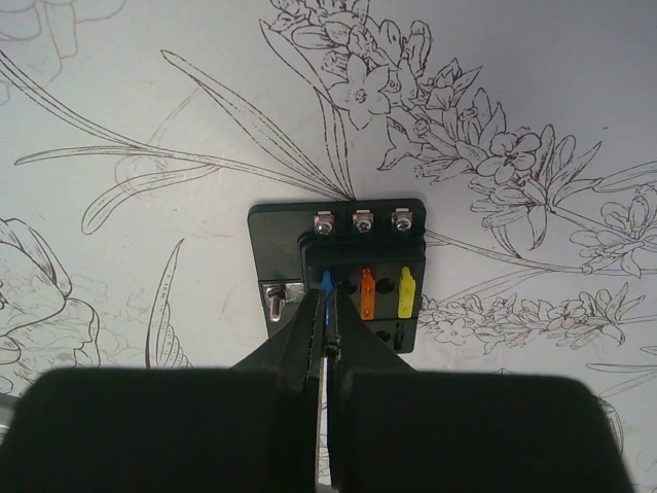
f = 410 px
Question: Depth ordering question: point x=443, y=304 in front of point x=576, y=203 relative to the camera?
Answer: No.

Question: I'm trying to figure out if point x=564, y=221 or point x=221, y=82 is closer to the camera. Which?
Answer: Point x=221, y=82.

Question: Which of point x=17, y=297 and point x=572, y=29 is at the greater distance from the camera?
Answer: Point x=17, y=297.

